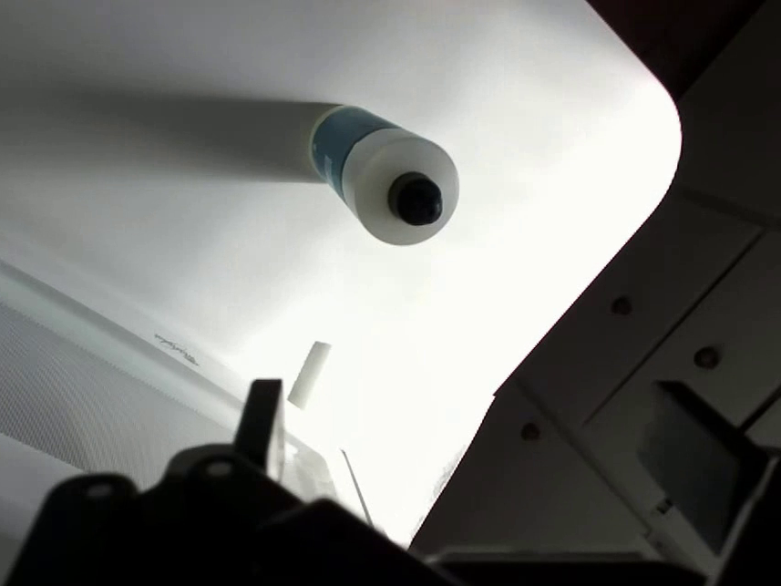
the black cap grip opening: 3 cm.
